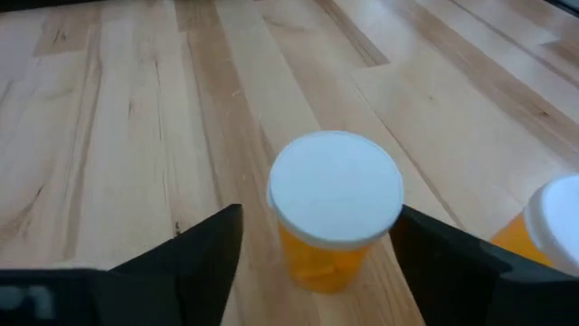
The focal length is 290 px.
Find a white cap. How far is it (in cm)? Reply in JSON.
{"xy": [335, 188], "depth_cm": 9.5}
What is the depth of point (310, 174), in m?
0.098
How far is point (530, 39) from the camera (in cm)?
28.0
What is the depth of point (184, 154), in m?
0.190
